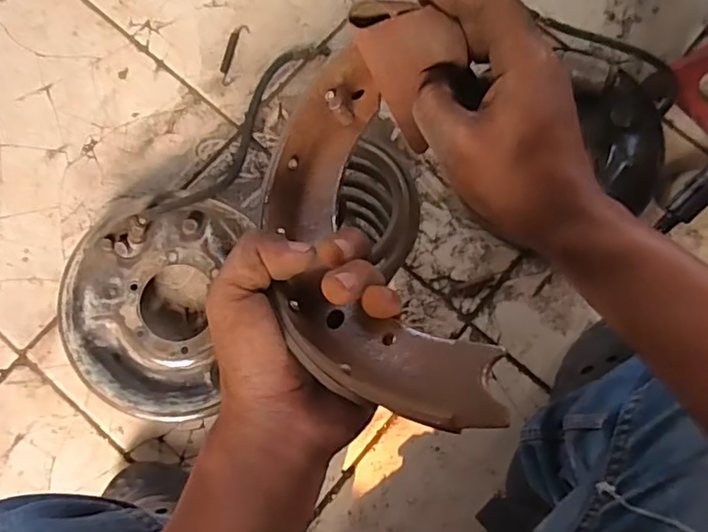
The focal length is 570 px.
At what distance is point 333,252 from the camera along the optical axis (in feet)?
0.863

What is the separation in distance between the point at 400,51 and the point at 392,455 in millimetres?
540

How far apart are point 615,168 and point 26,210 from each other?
0.773 meters

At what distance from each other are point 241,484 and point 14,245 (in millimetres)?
654

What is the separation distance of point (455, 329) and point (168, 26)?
58.1 cm

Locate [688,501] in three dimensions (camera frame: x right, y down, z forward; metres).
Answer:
(0.196, 0.138, 0.330)

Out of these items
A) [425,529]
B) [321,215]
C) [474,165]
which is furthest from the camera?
[425,529]

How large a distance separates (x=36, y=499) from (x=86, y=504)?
0.097 feet

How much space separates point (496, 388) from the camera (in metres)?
0.726

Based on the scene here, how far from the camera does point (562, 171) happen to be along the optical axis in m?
0.261

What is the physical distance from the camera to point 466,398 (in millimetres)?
216

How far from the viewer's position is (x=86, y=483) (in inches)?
27.27

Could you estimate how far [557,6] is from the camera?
823 mm

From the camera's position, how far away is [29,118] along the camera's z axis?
0.779m

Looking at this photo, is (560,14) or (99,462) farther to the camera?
(560,14)

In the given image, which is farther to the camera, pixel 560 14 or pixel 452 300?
pixel 560 14

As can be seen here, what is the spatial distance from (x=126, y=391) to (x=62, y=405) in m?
0.107

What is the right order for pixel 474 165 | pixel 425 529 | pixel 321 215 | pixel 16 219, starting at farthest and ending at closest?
pixel 16 219 > pixel 425 529 > pixel 321 215 > pixel 474 165

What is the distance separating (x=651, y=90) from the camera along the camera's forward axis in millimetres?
789

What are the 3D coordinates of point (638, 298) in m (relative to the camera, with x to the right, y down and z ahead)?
(0.131, 0.015, 0.260)

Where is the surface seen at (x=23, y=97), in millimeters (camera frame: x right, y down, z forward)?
(-455, -231, 785)

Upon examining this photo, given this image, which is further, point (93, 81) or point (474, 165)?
point (93, 81)

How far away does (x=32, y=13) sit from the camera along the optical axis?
810 mm
